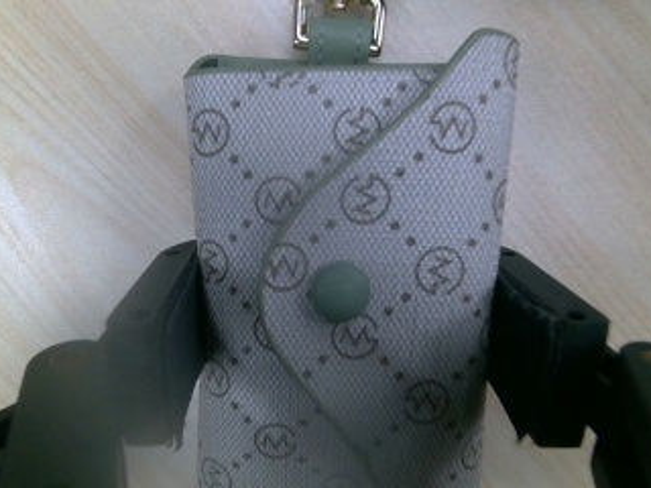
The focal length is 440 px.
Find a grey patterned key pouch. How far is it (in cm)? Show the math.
Location: (352, 267)
Edge pixels: (202, 259), (497, 259)
Size in pixels = 497 - 202 = 295 px
Real size ≈ 4.9 cm
Depth = focal length · real size / size in pixels = 440 · 4.9 / 295 = 7.3 cm
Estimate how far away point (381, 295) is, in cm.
7.0
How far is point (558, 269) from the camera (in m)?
0.106
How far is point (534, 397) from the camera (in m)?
0.069
